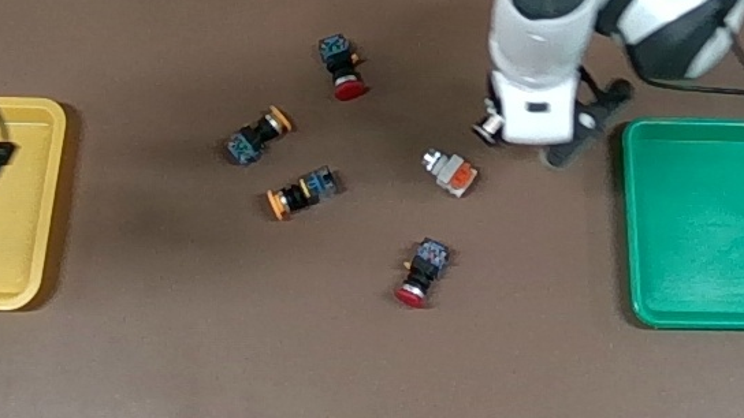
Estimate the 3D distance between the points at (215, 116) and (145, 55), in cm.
12.9
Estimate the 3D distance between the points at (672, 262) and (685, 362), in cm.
11.5
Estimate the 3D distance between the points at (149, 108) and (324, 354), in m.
0.384
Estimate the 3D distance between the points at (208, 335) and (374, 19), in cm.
45.2
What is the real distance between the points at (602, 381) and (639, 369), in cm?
4.5
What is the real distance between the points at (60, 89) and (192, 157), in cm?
20.0
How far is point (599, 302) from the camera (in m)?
1.049
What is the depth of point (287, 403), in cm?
101.4
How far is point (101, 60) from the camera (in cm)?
116.4
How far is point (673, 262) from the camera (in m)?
1.058
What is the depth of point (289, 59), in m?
1.164
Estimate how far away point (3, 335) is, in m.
1.046
